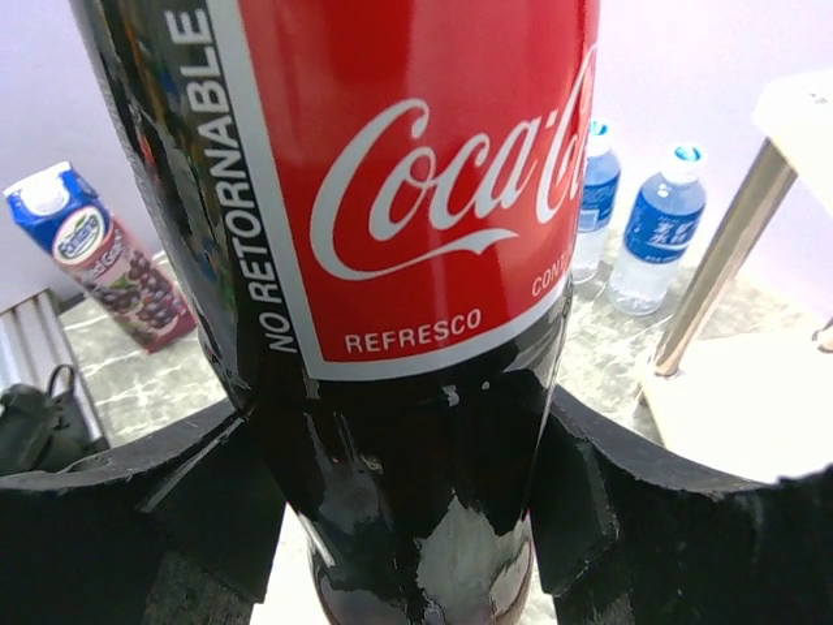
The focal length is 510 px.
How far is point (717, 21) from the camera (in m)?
0.495
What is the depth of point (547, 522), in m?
0.106
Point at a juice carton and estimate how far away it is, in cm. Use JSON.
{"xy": [98, 254], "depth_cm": 51.4}
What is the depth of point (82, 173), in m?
0.650
